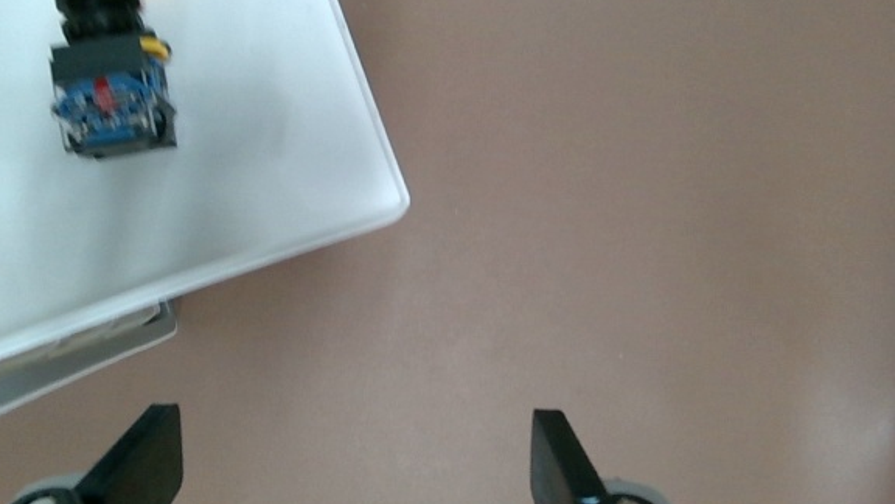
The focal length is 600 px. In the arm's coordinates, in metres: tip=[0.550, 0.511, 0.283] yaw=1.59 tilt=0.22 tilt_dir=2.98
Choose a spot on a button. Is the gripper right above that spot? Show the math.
Button: pixel (101, 47)
Where the gripper would land: (368, 323)
Offset right in the image ≈ -0.095 m
Offset up in the image ≈ 0.124 m
Image right, in the arm's axes = (cos(yaw), sin(yaw)) = (cos(1.59), sin(1.59)) = (-0.019, 1.000)
Image up, in the arm's axes = (-sin(yaw), cos(yaw)) = (-1.000, -0.019)
Move = offset right × image right + offset up × image up = -0.095 × (-0.019, 1.000) + 0.124 × (-1.000, -0.019) = (-0.122, -0.097) m
Goal = tip + move = (0.550, 0.511) + (-0.122, -0.097) = (0.428, 0.414) m
Length of the move = √((-0.122)² + (-0.097)²) = 0.156 m
Lined up (within 0.02 m)? 0.156 ≥ 0.02, so no
